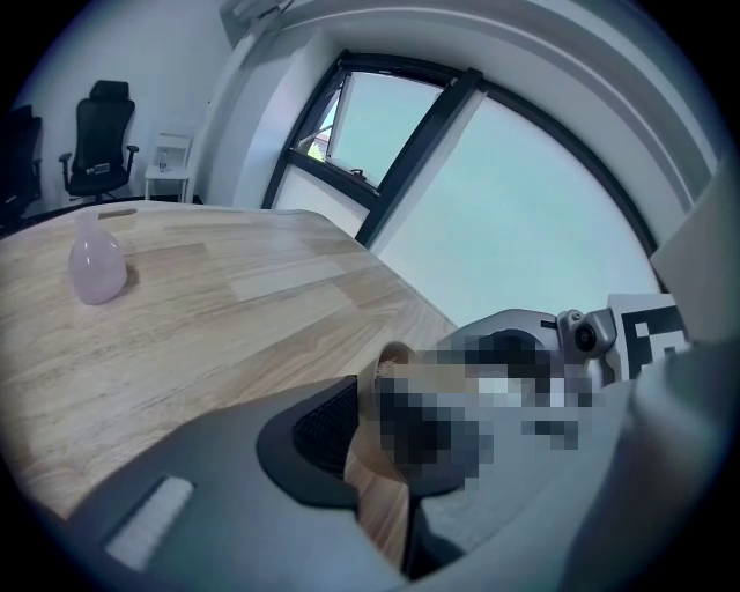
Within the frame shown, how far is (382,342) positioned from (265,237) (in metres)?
0.34

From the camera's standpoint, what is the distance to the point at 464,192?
0.71 metres

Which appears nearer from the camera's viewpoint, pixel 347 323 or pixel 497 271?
pixel 347 323

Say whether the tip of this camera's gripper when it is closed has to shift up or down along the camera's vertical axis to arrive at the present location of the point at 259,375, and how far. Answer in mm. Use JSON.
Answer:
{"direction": "down", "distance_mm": 33}

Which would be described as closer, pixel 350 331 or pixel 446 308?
pixel 350 331

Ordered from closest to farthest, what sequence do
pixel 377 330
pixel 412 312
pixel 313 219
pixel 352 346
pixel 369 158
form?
1. pixel 352 346
2. pixel 377 330
3. pixel 412 312
4. pixel 313 219
5. pixel 369 158

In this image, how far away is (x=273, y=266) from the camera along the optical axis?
295 millimetres

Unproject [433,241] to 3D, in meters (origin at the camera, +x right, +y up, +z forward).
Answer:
(0.337, 0.263, 0.846)

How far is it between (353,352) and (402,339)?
5.11 inches

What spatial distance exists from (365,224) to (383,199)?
0.16m

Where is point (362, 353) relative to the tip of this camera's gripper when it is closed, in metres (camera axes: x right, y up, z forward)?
(-0.016, -0.040, 0.146)

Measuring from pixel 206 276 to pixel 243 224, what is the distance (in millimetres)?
206

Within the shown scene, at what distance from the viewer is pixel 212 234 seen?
25.9cm

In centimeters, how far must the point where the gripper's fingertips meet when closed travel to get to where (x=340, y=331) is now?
16.5

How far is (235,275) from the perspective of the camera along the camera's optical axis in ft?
0.75

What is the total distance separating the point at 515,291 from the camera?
71.2cm

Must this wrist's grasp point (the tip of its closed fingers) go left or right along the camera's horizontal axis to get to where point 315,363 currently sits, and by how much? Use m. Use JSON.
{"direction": "left", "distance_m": 0.073}

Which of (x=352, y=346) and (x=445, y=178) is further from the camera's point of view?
(x=445, y=178)

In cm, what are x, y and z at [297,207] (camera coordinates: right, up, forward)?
(-52.0, 63.2, 117.5)

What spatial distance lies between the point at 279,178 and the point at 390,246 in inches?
41.27

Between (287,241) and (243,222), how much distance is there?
0.12m

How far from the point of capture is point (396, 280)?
57.2cm

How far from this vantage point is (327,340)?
241 mm

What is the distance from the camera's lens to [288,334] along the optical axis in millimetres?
212

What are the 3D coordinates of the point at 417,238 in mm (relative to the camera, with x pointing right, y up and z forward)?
(266, 282, 879)

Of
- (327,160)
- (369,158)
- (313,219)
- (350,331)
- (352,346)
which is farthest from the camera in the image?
(327,160)

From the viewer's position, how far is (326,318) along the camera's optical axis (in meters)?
0.27
